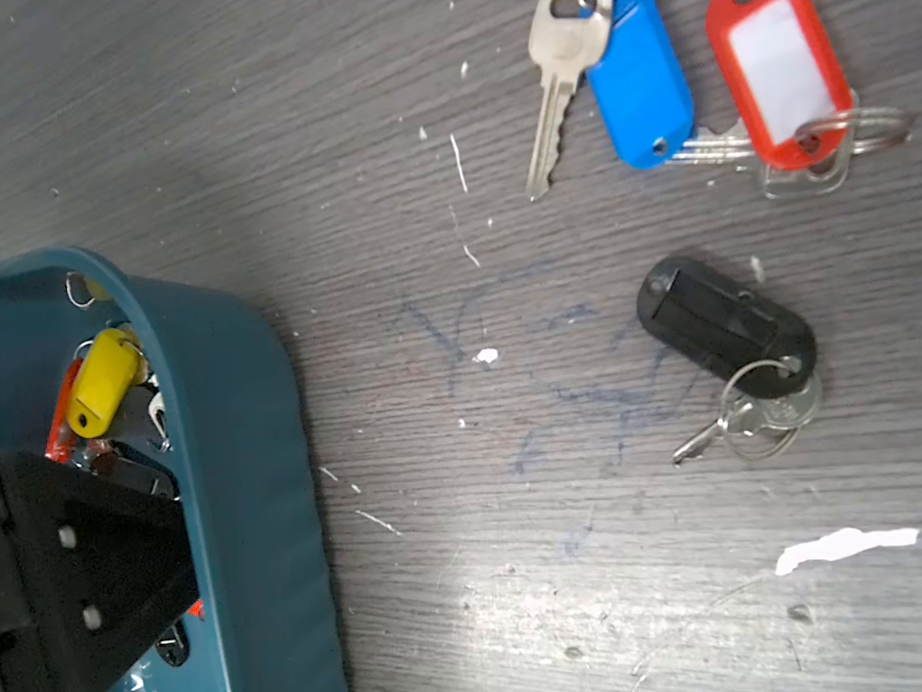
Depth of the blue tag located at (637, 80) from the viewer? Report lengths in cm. Roughly 15.9 cm from the viewpoint.
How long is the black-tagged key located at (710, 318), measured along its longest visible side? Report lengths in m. About 0.049 m.
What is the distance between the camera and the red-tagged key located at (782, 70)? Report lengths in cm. The depth is 14.5 cm.
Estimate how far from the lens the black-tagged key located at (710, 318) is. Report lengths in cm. I'd estimate 16.4 cm.
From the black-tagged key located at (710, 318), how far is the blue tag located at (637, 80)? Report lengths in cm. I'd say 6.1 cm.
